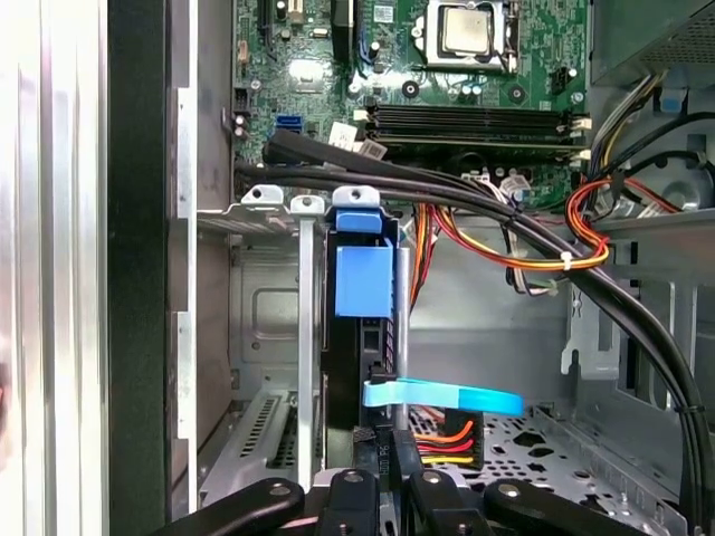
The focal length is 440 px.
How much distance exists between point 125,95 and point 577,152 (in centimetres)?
26.3

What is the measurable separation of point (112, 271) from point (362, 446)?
0.358 feet

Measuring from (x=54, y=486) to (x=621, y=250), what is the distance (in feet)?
1.378

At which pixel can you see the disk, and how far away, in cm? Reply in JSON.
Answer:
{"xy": [364, 335], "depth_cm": 17.0}

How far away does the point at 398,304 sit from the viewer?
17.5 cm

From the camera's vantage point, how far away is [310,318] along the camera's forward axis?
16.6cm

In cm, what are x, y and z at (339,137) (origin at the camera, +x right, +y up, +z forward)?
(-1.0, 7.2, 23.5)

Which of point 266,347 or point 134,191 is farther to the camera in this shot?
point 266,347

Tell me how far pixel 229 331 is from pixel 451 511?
0.805 ft

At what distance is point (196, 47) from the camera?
0.492ft

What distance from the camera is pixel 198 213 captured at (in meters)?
0.161

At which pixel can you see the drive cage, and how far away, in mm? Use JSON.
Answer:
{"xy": [263, 200], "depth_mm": 160}

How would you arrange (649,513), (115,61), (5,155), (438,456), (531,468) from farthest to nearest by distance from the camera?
(5,155) > (531,468) > (649,513) > (438,456) > (115,61)

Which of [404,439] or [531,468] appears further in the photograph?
[531,468]

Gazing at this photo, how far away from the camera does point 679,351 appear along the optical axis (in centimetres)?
20.0

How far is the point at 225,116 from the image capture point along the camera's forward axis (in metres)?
0.279

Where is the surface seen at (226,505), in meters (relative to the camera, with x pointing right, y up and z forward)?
(-0.029, -0.051, 0.096)

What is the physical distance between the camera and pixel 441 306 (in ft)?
1.065

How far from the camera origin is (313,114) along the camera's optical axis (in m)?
0.300
